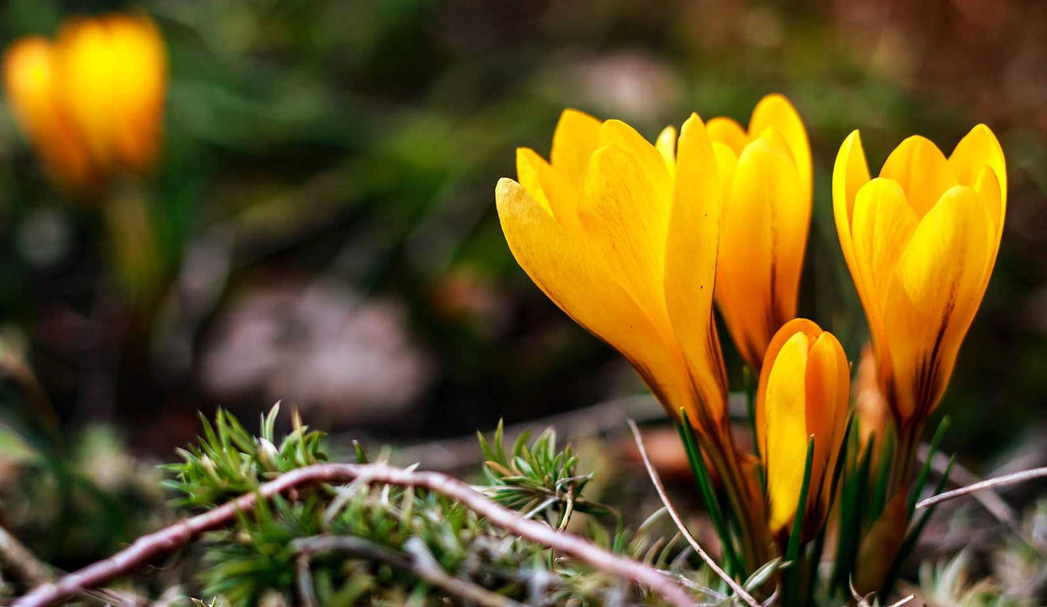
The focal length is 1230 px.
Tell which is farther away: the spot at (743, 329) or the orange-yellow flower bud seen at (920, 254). The spot at (743, 329).
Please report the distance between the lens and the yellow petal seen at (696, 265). About 18 centimeters.
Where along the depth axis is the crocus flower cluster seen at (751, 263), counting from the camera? About 20 centimeters.
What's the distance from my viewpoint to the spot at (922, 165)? About 19 centimeters.
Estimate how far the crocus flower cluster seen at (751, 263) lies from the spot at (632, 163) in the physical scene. About 3 centimeters.
